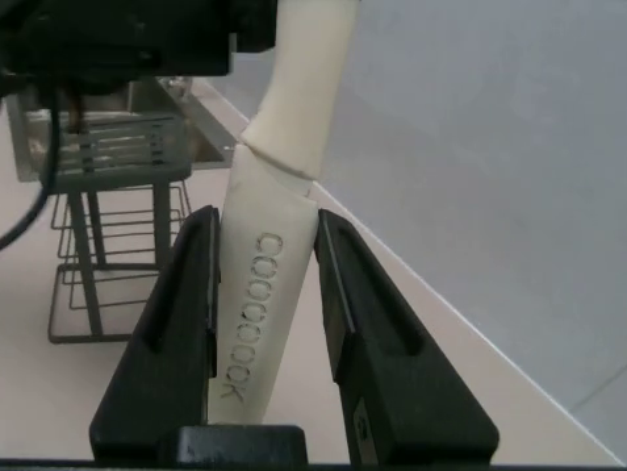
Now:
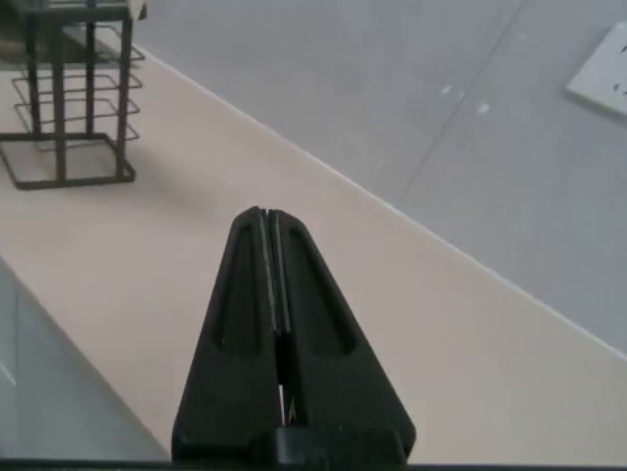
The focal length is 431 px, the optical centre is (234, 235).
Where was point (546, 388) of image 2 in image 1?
out of view
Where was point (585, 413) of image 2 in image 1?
out of view
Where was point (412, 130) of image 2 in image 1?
[579, 355]
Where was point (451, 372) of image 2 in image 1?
out of view
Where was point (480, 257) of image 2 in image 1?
out of view
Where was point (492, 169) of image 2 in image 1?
out of view
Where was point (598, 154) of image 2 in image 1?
out of view
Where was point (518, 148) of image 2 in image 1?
out of view
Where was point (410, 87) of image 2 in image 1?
[583, 295]
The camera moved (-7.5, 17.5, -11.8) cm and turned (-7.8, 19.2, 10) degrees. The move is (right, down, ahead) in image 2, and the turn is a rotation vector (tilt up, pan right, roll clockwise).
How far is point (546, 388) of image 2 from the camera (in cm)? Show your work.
In image 1: out of view, so can't triangulate
Depth by eye ~ 47.6 cm
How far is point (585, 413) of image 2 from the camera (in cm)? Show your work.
In image 1: out of view, so can't triangulate
Depth by eye ~ 46.3 cm
